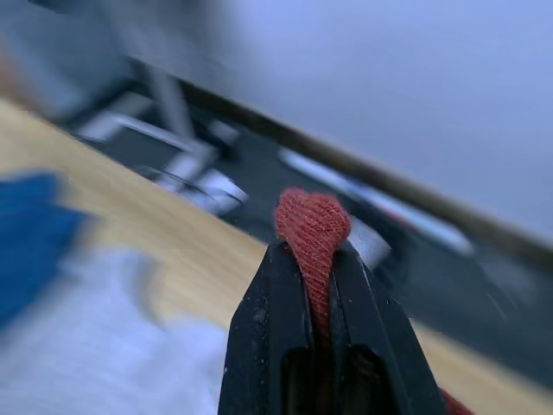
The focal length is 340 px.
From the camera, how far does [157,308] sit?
0.21m

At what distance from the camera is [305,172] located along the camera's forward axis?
1.09 meters

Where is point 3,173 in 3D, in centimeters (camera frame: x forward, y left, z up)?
(30.3, 25.0, 2.7)

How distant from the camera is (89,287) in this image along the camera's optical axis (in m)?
0.21

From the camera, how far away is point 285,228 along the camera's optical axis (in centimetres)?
8.0

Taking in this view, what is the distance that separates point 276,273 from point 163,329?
0.15 meters

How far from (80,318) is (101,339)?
0.069ft

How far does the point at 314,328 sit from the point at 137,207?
0.747 ft

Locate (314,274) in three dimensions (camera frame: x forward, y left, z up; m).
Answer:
(0.071, -0.008, -0.015)

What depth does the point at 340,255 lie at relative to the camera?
0.256ft

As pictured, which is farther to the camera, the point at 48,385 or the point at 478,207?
the point at 478,207

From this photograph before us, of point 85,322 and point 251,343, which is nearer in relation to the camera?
point 251,343

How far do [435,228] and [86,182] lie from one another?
94.0cm

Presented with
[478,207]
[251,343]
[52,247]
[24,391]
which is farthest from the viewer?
[478,207]

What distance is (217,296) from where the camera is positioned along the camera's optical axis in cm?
21.0

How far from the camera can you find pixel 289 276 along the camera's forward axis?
2.82 inches

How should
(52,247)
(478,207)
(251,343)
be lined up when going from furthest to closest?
(478,207) → (52,247) → (251,343)

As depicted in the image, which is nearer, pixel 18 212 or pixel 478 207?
pixel 18 212

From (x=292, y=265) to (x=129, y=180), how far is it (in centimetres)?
24.7

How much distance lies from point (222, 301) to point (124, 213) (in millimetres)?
113

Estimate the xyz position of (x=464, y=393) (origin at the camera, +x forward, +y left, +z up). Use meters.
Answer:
(0.166, -0.094, -0.096)

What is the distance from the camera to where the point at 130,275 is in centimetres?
21.4

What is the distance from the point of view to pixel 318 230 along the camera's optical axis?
75 millimetres
